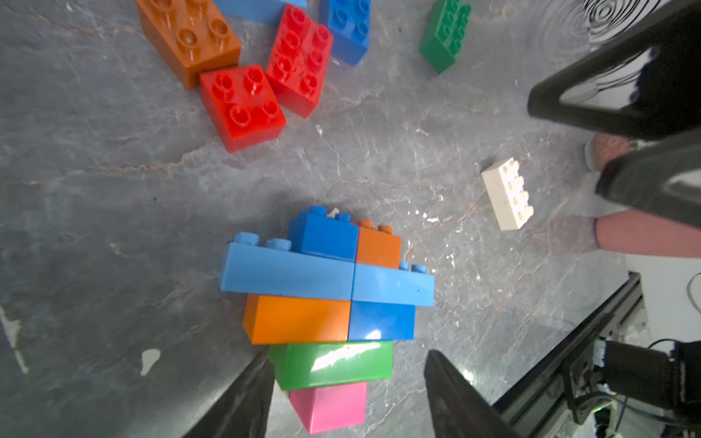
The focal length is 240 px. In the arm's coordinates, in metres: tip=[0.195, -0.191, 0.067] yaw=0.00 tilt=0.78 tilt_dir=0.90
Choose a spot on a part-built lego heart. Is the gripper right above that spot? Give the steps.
Part-built lego heart: pixel (326, 291)
Where the gripper would land: (316, 338)
Gap right in the image ≈ 0.005 m
Gap up in the image ≈ 0.021 m
Image right, in the arm's axes = (cos(yaw), sin(yaw)) = (cos(0.00), sin(0.00)) = (1.000, 0.000)
Image up, in the arm's axes = (-sin(yaw), cos(yaw)) = (0.000, 1.000)
Move = gap right * image right + gap up * image up = 0.005 * (1.000, 0.000) + 0.021 * (0.000, 1.000) = (0.005, 0.021) m
New position = tip + move = (0.195, -0.191) + (0.005, 0.021) = (0.200, -0.170) m
Distance to move = sqrt(0.005^2 + 0.021^2) = 0.022 m
Lined up (within 0.02 m)? 0.022 >= 0.02, so no
